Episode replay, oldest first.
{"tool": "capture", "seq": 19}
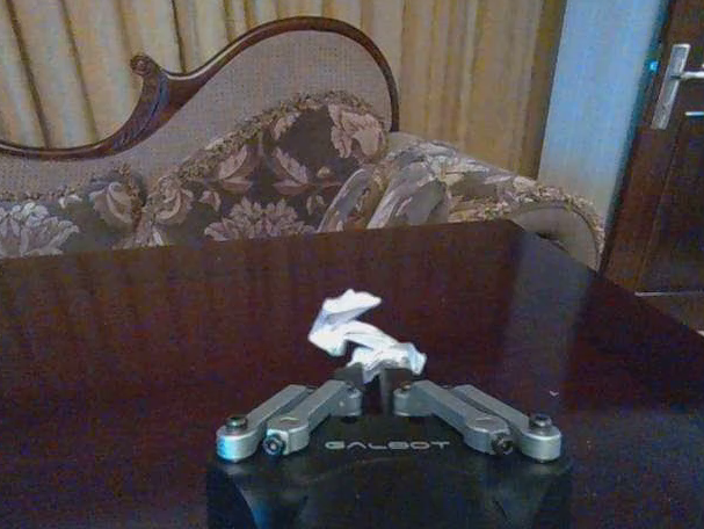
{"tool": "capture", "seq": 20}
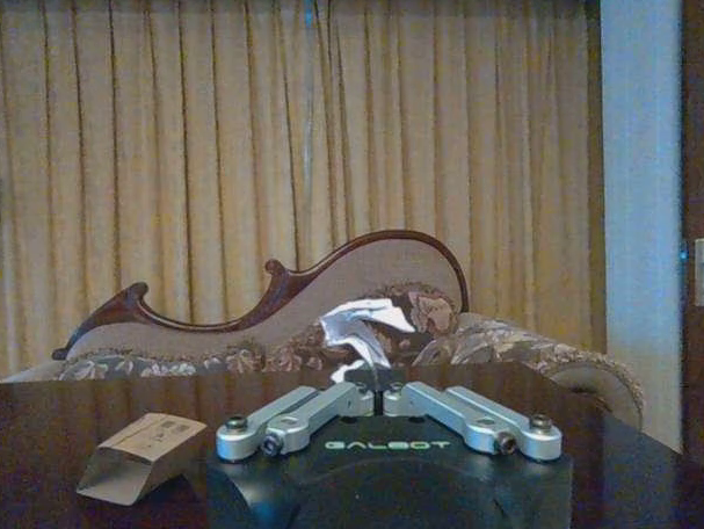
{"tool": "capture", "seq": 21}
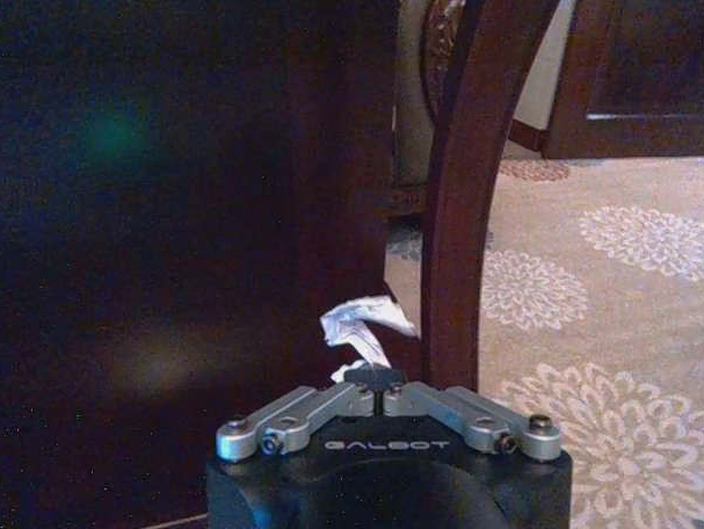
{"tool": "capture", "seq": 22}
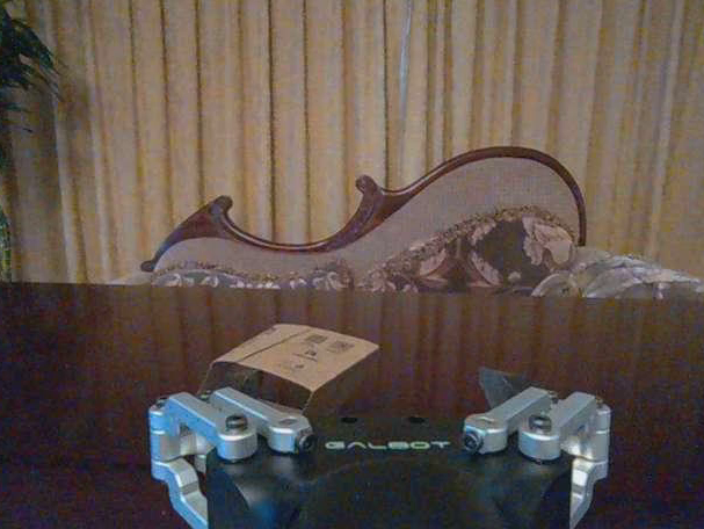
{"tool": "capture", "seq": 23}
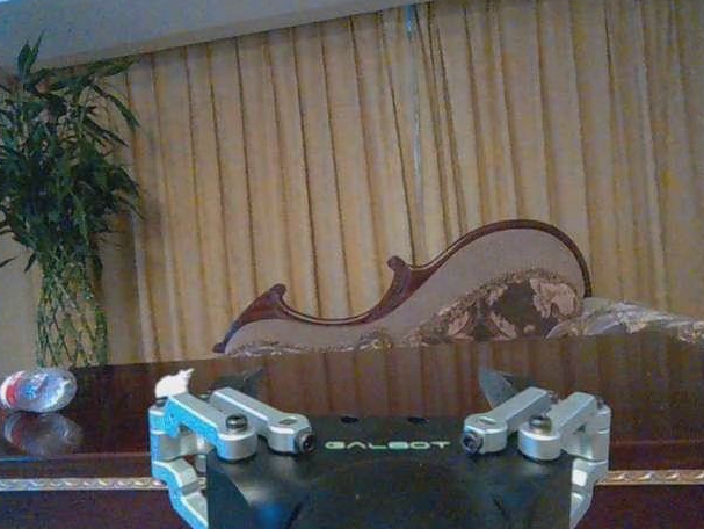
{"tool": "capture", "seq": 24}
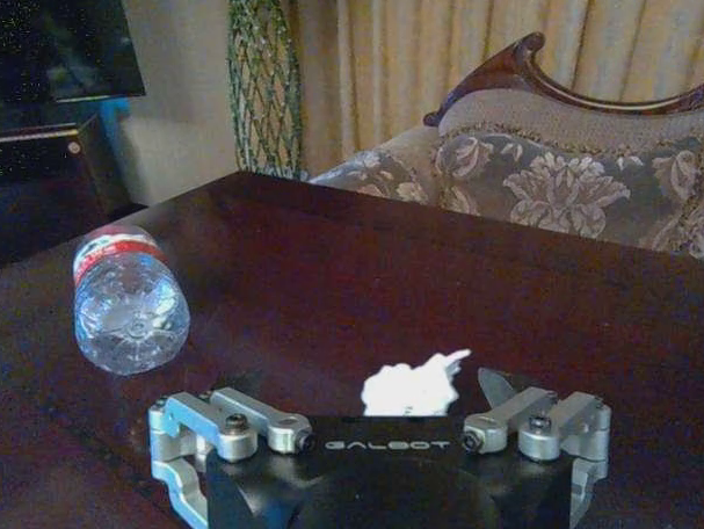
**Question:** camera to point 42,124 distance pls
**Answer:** Close to 1.89m.

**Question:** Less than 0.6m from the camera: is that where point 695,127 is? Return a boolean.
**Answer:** False

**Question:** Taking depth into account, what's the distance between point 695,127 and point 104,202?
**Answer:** ~2.25m

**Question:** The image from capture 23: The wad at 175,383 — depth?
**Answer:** Approximately 0.63m.

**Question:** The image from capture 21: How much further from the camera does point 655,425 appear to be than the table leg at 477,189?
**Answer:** Approximately 0.29m.

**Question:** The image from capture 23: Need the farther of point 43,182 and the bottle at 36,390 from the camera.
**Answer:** That would be point 43,182.

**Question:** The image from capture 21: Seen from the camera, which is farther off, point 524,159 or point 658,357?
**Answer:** I'd go with point 524,159.

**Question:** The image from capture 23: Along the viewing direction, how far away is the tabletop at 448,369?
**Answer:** 0.68m.

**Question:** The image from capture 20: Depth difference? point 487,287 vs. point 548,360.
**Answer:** Close to 1.43m.

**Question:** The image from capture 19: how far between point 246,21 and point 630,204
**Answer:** The distance is about 1.61m.

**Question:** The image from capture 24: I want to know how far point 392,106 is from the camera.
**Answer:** That's 2.32m.

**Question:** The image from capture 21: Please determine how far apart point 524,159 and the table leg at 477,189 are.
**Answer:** 1.56m

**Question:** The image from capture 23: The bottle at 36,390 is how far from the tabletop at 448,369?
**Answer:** They're about 0.60m apart.

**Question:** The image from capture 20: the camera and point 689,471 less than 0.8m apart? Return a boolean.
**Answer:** True

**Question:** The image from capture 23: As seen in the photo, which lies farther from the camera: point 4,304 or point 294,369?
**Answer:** Point 4,304, I'd say.

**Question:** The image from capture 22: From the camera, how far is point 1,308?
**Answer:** Point 1,308 sits about 0.47m away.

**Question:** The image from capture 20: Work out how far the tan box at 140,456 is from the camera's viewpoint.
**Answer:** About 0.33m.

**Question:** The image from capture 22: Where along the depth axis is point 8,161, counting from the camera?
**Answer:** Close to 2.34m.

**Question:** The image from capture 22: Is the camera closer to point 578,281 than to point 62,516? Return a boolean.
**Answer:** False

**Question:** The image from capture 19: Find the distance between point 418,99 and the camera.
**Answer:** It's roughly 2.17m from the lens.

